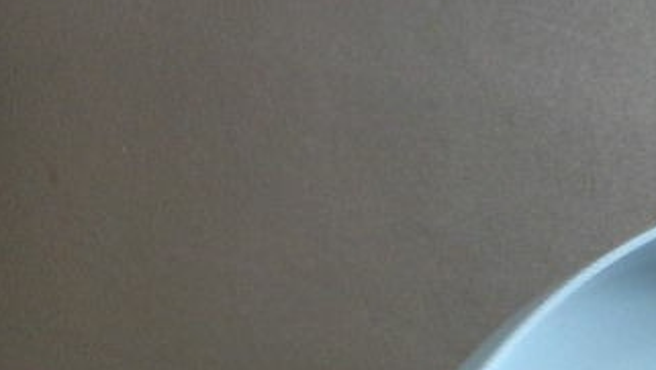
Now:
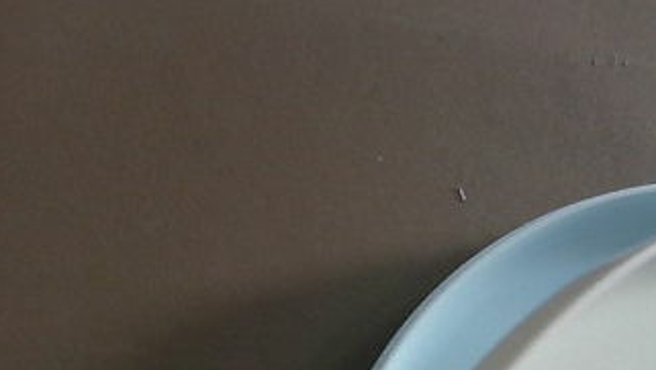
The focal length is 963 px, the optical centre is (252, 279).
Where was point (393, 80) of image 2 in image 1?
out of view
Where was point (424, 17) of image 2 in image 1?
out of view
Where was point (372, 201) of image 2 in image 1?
out of view
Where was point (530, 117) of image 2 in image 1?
out of view
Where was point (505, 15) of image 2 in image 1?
out of view
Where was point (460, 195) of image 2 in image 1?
out of view
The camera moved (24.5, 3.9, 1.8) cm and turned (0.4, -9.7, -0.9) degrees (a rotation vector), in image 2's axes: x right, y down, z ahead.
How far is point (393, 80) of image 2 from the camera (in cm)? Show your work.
Same point in image 1: out of view, so can't triangulate
Depth by eye ≈ 25.1 cm
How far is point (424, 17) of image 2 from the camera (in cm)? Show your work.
Same point in image 1: out of view, so can't triangulate
Depth by eye ≈ 25.2 cm
